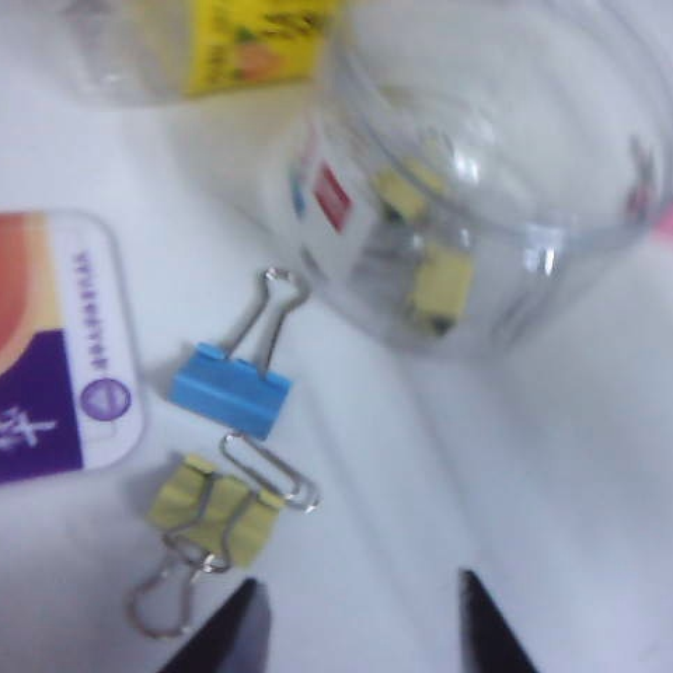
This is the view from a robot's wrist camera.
Would swinging the camera left bring the blue clip at <233, 389> closer to the middle of the image?
Yes
In a Cartesian frame with y pointing up over the image, would subtracting the y of the blue clip at <233, 389> from the y of the clips at <219, 509> give a positive or negative number?
Negative
